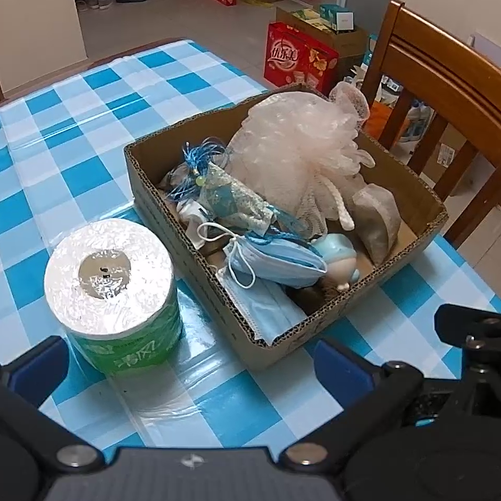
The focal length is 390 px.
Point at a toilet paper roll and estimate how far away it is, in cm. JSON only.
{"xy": [113, 288], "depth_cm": 27.5}
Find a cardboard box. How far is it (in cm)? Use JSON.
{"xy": [263, 355], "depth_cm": 29.3}
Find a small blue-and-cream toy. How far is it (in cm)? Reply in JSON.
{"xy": [341, 257], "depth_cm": 33.7}
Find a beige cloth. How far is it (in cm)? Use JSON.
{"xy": [380, 220], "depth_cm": 35.6}
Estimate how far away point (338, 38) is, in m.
1.528
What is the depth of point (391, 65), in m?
0.643
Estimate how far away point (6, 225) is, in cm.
44.4
